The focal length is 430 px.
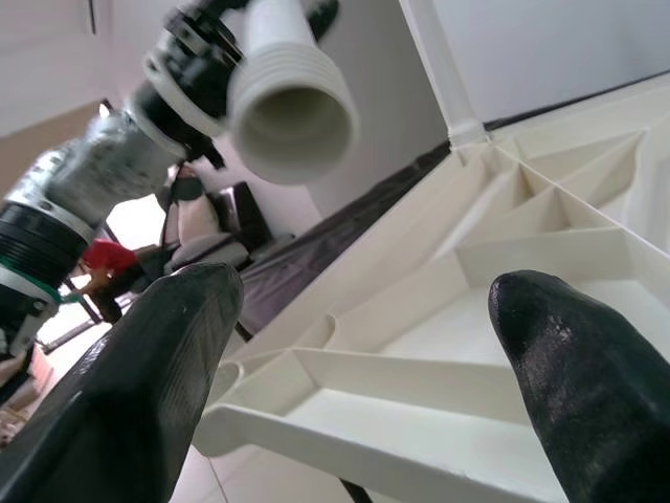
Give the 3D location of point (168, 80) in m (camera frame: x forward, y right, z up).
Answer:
(0.241, -0.094, 0.094)

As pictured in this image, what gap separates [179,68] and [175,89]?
0.013 metres

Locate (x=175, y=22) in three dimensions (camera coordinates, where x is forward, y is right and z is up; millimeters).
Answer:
(241, -90, 127)

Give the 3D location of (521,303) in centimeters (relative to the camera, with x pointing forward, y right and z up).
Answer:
(8.8, 3.9, -1.2)

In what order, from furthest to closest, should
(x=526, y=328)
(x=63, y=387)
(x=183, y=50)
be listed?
(x=183, y=50) > (x=526, y=328) > (x=63, y=387)

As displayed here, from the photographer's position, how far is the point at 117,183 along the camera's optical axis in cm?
28.6

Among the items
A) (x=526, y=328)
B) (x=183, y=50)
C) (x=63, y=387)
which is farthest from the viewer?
(x=183, y=50)

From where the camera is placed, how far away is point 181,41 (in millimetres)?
239

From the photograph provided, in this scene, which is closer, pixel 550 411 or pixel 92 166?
pixel 550 411

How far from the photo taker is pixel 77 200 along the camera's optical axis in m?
0.285

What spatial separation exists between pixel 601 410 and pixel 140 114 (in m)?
0.271

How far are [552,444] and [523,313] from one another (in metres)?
0.024

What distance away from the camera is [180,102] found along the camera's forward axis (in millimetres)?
246

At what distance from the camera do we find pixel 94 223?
0.299 metres

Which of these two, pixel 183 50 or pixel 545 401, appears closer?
pixel 545 401

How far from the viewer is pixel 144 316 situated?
68 mm

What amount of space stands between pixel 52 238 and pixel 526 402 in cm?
29.7

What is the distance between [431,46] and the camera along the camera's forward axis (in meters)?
0.505

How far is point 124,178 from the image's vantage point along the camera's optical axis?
28.2 centimetres

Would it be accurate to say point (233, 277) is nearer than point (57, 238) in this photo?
Yes

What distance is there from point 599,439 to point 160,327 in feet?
0.230

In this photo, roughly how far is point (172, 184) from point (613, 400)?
29.9cm

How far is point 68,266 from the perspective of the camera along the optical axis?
0.948ft
